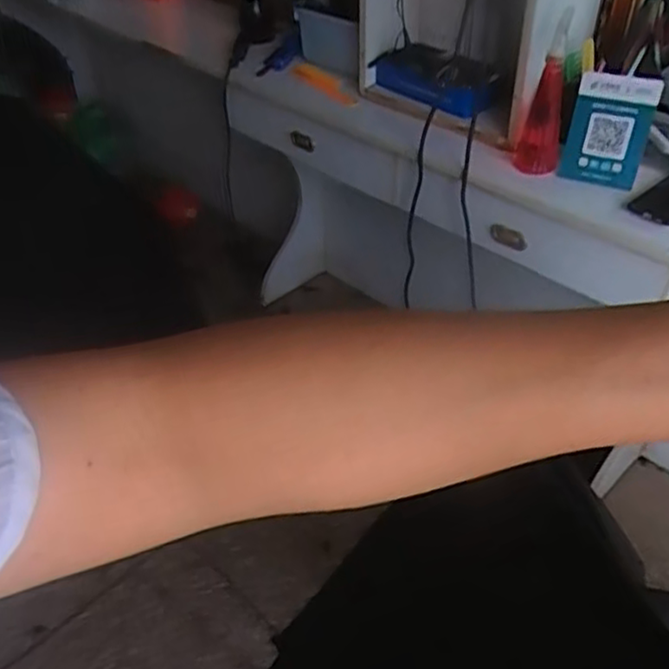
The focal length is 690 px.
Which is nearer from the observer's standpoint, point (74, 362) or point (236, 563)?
point (74, 362)

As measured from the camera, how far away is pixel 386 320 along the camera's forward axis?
0.818ft

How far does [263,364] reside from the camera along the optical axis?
0.791 feet

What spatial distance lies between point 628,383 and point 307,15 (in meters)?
1.489

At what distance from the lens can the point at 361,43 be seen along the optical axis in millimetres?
1338

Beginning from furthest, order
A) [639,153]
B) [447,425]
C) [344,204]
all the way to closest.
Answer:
[344,204] > [639,153] > [447,425]

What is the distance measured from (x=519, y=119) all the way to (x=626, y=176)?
20.6 centimetres

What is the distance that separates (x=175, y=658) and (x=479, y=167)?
105.4 cm

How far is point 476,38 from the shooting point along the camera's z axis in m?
1.283

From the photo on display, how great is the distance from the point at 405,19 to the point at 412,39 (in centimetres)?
9.3

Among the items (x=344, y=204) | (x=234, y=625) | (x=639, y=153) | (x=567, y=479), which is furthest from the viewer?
(x=344, y=204)

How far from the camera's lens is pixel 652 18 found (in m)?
1.205

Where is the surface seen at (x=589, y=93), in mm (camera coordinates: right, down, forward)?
(404, -382, 1097)

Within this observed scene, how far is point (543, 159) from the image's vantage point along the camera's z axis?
1.170m

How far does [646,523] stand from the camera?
4.879ft

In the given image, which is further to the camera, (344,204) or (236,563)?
(344,204)

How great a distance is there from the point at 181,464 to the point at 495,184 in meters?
1.067

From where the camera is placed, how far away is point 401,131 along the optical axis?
4.503 feet

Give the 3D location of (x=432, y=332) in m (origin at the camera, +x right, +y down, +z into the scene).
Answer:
(0.034, -0.001, 0.239)

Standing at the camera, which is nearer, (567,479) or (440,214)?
(567,479)

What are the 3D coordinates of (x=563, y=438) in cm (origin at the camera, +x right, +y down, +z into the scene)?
(7.6, 3.4, 23.0)

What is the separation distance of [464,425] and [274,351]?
0.070 m

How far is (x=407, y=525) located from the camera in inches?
24.04
